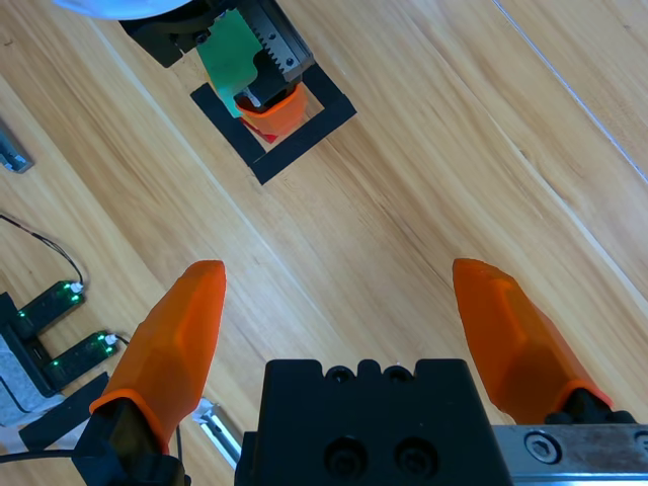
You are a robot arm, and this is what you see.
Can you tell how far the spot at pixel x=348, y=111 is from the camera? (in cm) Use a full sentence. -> Looking through the camera, the spot at pixel x=348, y=111 is about 33.8 cm away.
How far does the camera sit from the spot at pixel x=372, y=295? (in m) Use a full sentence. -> From the lens, the spot at pixel x=372, y=295 is about 0.332 m away.
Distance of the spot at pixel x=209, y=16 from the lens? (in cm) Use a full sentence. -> The spot at pixel x=209, y=16 lies at roughly 15.0 cm from the camera.
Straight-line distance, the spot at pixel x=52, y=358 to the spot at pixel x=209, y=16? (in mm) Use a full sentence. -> The spot at pixel x=52, y=358 and the spot at pixel x=209, y=16 are 318 mm apart.
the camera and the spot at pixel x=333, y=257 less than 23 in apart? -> Yes.
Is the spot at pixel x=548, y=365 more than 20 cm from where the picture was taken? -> No.
